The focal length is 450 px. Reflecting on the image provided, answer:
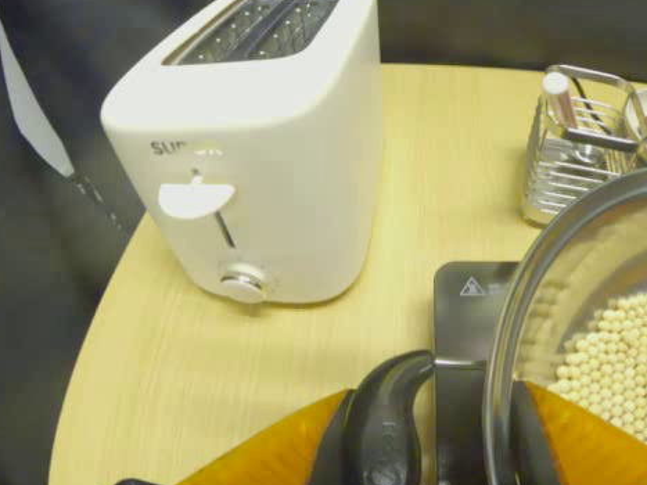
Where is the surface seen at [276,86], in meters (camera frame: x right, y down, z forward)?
(-0.023, -0.077, 0.185)

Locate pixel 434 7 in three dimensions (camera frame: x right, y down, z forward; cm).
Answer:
(11.4, -30.4, 42.9)

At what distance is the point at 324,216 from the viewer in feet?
0.776

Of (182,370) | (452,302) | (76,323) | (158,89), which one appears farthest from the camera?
(76,323)

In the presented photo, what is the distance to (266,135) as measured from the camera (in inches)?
7.28

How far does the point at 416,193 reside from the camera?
0.366 m

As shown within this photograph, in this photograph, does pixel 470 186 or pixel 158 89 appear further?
pixel 470 186

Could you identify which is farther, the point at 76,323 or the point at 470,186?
the point at 76,323

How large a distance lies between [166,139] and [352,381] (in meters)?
0.187

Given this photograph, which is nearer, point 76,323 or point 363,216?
point 363,216

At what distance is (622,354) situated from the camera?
0.180 meters

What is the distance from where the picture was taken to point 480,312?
8.98 inches

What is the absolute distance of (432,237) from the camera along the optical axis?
333mm

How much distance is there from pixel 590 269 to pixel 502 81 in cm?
37.1

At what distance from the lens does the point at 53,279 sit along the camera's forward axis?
53.9 centimetres

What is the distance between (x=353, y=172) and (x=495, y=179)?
0.577 ft

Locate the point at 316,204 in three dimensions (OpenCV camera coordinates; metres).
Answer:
(-0.004, -0.022, 0.226)

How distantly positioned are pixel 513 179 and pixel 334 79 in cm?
23.7

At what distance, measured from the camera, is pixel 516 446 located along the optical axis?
0.344ft

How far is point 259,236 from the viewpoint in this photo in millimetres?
236

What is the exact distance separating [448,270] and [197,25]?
0.778 ft

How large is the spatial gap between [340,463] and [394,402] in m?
0.031

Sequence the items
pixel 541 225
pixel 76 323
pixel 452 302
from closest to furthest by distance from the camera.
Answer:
pixel 452 302 < pixel 541 225 < pixel 76 323
